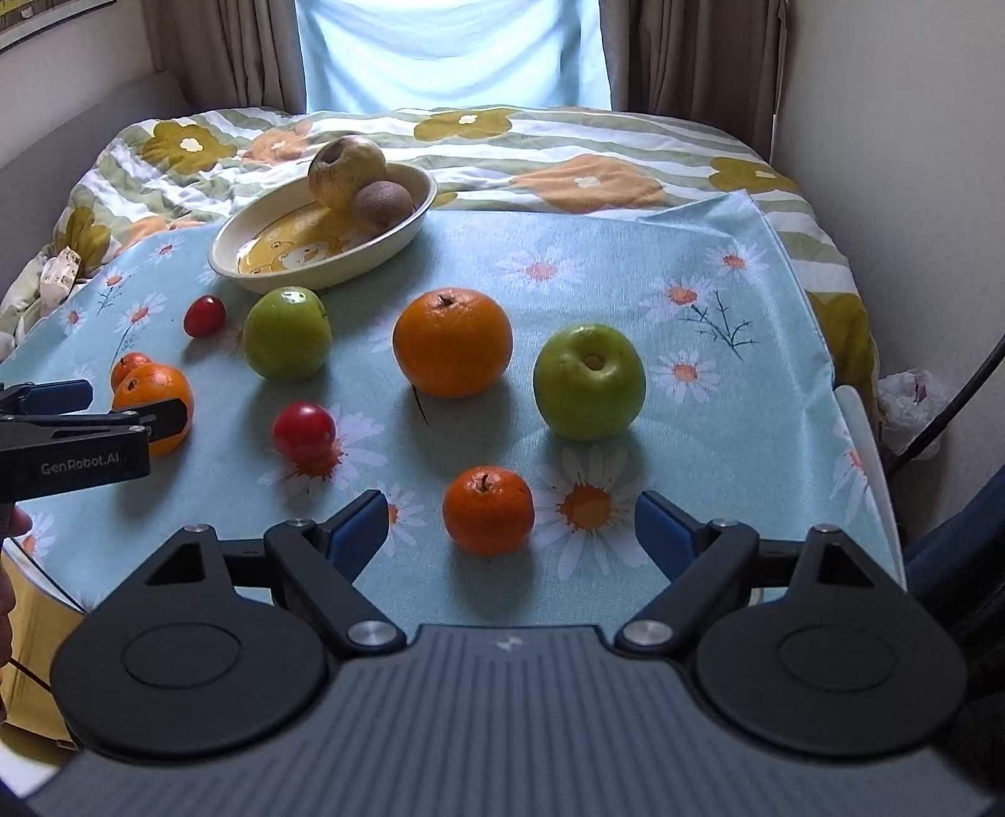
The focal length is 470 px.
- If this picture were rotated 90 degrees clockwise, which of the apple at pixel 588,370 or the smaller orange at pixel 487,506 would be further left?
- the smaller orange
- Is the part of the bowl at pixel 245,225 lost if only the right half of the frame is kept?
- yes
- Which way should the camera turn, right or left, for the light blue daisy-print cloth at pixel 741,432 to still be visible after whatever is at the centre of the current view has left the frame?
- right
